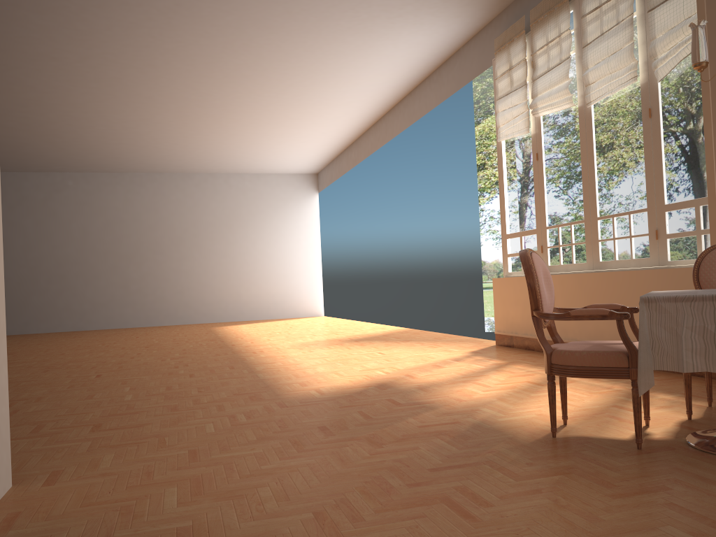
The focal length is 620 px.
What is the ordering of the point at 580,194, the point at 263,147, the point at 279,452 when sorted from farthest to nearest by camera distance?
1. the point at 263,147
2. the point at 580,194
3. the point at 279,452

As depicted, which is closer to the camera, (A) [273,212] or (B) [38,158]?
(B) [38,158]

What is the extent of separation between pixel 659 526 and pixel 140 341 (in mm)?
10110

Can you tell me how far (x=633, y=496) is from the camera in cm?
216

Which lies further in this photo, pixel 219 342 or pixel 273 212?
pixel 273 212

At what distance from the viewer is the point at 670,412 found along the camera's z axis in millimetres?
3410

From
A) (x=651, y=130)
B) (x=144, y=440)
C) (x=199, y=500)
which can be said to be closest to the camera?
(x=199, y=500)

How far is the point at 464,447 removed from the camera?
9.53 ft

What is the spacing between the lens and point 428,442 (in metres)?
3.02

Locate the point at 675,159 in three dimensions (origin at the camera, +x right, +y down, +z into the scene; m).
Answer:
(2.49, -0.91, 4.85)

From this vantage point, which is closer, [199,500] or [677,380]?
[199,500]

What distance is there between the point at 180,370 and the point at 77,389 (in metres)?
1.18

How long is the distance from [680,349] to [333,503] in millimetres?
1496

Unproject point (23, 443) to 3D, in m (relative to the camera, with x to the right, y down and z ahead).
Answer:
(-1.84, 0.92, 3.41)

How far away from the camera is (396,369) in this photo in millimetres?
5683

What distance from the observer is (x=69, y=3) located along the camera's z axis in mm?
6734

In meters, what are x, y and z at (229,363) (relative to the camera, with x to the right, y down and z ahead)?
(-1.40, 0.96, 6.77)

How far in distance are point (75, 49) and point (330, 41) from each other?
3.29 meters

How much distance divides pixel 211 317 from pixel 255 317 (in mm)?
1163

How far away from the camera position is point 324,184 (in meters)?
16.6

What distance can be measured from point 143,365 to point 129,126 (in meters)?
6.35

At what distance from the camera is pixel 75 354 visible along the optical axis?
881 centimetres

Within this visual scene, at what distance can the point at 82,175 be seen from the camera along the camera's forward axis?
15.7m
